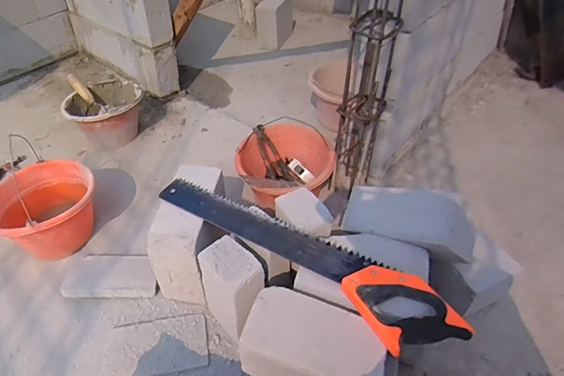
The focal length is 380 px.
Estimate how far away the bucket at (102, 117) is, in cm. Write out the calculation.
Endpoints: (60, 110), (139, 110)
Actual size ~ 27.0 cm
Size in pixels = 139 - 60 = 79 px
Depth = focal length * actual size / size in pixels = 380 * 27.0 / 79 = 129.9 cm
